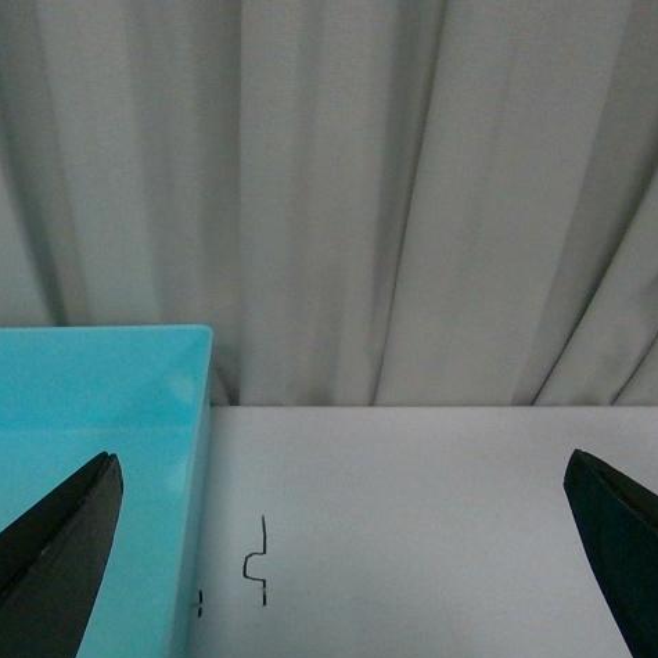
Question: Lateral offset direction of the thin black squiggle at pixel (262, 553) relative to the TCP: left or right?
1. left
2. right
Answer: 1

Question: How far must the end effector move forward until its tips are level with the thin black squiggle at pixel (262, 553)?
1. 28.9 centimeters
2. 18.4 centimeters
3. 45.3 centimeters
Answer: 2

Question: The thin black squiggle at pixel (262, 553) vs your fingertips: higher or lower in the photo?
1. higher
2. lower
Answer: 2

